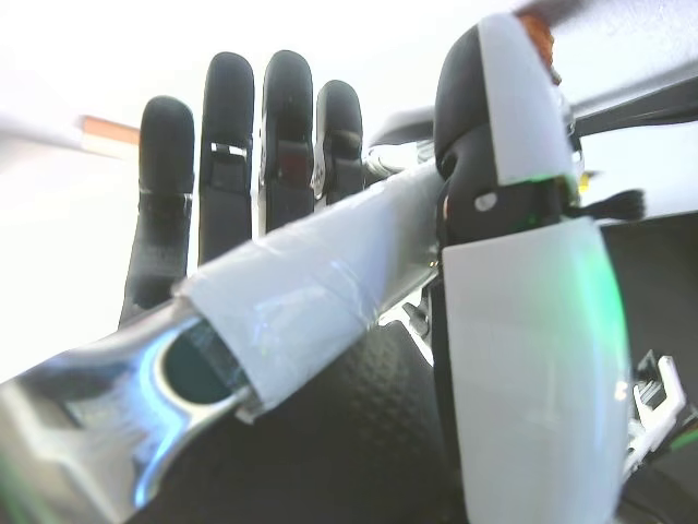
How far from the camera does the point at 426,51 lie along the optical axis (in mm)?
188

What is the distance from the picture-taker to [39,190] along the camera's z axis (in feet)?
0.98

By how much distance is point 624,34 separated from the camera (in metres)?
0.18

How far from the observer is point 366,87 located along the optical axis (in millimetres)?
220

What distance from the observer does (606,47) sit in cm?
18.6

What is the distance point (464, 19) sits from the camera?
16.5 cm

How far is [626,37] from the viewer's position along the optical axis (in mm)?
179

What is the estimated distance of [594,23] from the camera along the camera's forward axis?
0.557 ft

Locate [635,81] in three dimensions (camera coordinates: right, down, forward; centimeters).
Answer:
(18.3, -12.4, 21.4)

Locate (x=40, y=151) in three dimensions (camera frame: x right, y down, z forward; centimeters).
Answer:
(-27.0, -10.5, 28.6)

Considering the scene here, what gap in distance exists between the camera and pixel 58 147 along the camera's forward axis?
292 mm
